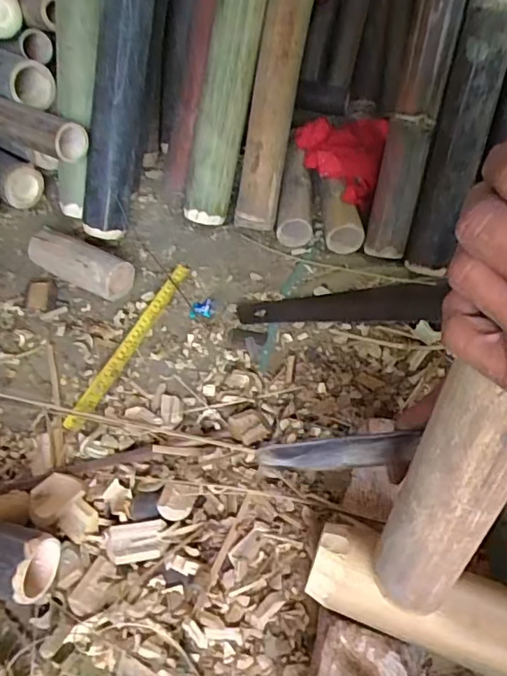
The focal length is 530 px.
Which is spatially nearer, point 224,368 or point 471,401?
point 471,401

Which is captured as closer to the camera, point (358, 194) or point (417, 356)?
point (417, 356)

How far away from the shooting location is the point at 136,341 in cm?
68.8

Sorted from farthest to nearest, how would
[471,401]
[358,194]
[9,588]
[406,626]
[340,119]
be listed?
[340,119] → [358,194] → [9,588] → [406,626] → [471,401]

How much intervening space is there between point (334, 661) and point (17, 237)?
733 mm

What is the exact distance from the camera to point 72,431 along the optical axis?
599mm

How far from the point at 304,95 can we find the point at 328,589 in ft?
3.155

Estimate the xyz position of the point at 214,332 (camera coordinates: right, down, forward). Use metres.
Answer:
(-0.052, -0.007, 0.702)

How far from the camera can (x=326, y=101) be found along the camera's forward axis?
1.096 m

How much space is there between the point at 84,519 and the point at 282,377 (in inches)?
10.74

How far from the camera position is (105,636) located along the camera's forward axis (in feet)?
1.463

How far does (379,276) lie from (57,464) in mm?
490

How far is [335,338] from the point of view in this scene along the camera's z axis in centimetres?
69.2

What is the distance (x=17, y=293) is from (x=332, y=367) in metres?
0.454

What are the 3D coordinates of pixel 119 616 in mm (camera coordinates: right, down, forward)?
(-115, 240, 458)

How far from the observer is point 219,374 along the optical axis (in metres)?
0.656

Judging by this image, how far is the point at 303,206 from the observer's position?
2.795 feet

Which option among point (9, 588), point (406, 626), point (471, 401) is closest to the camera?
point (471, 401)

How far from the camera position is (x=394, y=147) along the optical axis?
0.716 meters

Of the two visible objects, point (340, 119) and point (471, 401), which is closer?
point (471, 401)

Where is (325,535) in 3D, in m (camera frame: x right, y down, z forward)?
(0.056, 0.154, 0.415)

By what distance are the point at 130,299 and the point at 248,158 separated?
0.880 ft

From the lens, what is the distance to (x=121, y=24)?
2.285ft
